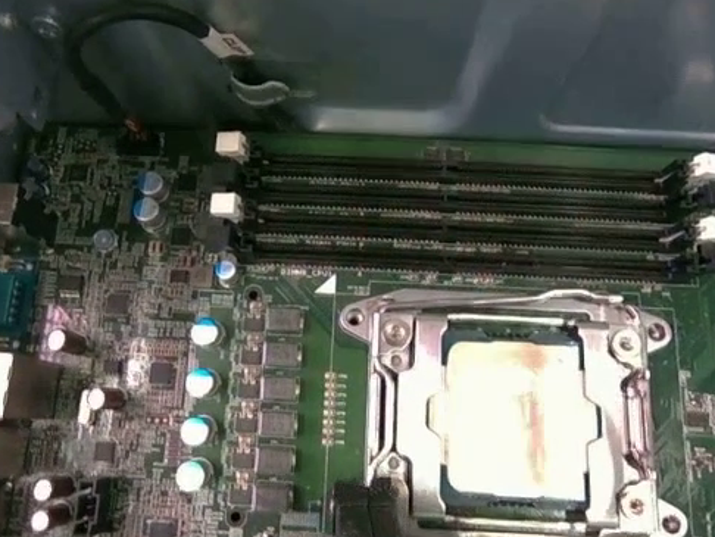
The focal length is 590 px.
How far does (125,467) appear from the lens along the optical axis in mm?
168

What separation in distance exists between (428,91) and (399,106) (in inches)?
0.48

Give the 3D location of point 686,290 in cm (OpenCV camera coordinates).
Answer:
(10.4, 0.7, 19.0)

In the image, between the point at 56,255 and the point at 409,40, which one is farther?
the point at 56,255

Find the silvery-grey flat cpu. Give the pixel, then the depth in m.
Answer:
[509, 414], 0.169 m

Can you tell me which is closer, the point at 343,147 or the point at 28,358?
the point at 28,358

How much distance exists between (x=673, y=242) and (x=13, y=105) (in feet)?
0.629

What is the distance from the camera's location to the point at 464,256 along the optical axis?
0.187m

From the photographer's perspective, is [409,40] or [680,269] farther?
[680,269]

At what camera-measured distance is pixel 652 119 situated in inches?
7.38

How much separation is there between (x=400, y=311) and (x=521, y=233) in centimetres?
4.7

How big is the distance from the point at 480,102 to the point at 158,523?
158 mm

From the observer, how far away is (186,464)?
161 mm

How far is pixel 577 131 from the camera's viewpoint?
0.195m

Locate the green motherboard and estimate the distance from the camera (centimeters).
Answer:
[156,362], 17.5 centimeters

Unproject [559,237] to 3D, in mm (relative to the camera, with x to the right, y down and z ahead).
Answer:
(64, -10, 189)

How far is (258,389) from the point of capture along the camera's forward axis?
0.174m

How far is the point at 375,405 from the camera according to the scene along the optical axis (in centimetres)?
17.2

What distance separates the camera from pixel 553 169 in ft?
0.641
